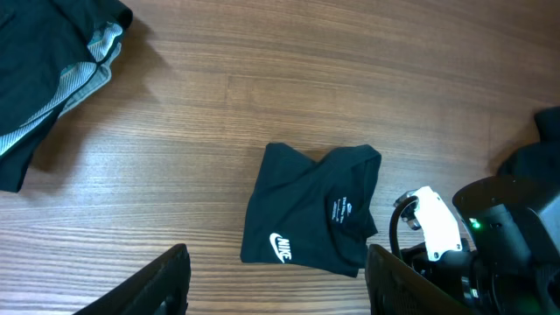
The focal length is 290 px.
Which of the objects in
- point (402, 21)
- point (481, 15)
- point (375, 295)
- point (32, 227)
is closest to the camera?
point (375, 295)

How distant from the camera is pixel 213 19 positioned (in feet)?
1.37

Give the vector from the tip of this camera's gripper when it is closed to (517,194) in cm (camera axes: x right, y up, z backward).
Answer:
(17.4, 0.7, -11.0)

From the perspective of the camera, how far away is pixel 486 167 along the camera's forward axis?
0.51 m

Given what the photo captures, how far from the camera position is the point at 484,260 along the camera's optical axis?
0.769ft

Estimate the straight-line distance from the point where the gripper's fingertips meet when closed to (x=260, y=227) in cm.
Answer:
28.5

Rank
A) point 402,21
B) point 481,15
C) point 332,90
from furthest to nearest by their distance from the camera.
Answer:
point 481,15 > point 402,21 > point 332,90

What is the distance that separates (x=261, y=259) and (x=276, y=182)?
104 mm

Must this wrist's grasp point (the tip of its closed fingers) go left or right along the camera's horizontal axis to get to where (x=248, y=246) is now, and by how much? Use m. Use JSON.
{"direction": "left", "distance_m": 0.041}

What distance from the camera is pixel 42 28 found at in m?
0.29

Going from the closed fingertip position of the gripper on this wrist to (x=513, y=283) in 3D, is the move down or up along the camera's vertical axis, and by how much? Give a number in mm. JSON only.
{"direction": "down", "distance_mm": 65}

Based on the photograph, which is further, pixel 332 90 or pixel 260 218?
pixel 332 90

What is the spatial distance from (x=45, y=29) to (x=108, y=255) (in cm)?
26.4

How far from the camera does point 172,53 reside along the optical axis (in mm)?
398

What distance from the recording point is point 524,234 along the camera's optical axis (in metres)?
0.20

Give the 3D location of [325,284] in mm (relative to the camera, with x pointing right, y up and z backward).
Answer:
(65, -185, -415)

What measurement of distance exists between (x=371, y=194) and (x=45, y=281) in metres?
0.43

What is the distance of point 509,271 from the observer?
0.719 ft

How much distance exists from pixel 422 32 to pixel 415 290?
1.813 feet

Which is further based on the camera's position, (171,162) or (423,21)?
(423,21)

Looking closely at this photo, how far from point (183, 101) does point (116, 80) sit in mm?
89

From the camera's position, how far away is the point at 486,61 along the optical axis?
530 mm

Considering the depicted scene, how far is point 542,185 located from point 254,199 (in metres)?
0.29

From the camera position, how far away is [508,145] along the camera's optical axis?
0.52m

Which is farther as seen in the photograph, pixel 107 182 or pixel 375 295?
pixel 107 182

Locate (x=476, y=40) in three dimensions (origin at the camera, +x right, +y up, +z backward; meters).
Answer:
(0.369, 0.222, -0.529)

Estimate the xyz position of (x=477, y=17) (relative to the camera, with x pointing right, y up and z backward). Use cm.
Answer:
(37.5, 26.9, -53.6)
